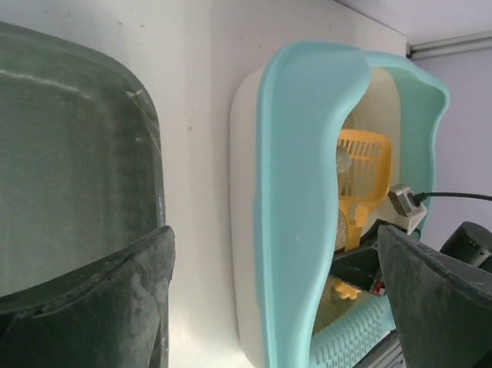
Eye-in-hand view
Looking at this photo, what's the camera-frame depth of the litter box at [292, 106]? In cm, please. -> 34.3 cm
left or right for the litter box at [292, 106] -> right
